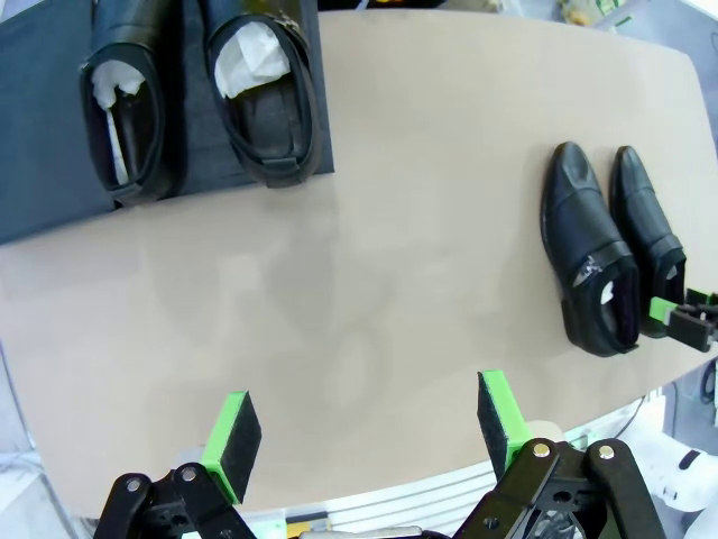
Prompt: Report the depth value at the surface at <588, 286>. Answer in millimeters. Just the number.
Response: 428

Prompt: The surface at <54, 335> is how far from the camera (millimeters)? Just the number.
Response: 395

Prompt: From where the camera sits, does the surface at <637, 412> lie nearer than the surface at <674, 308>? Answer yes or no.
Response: no

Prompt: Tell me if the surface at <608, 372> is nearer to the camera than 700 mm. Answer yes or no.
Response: yes

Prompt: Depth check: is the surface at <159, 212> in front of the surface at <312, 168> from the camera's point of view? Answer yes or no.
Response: no

